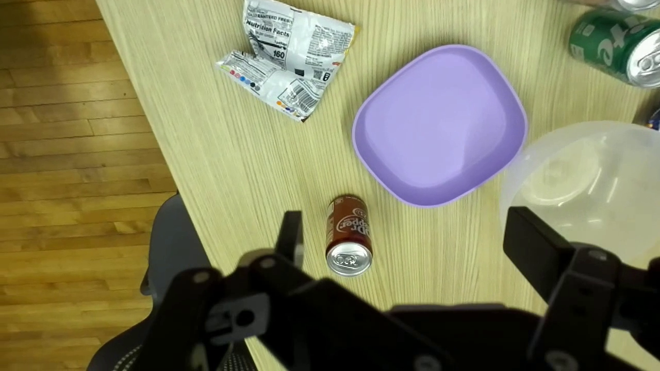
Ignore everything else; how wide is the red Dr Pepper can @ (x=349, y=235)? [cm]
5.1 centimeters
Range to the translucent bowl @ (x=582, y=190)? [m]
0.514 meters
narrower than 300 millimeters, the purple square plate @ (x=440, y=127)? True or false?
true
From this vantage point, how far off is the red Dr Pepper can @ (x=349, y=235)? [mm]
442 millimeters
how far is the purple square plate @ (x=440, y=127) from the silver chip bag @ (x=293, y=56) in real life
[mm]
198 millimeters
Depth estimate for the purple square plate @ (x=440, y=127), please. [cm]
46.7 centimeters
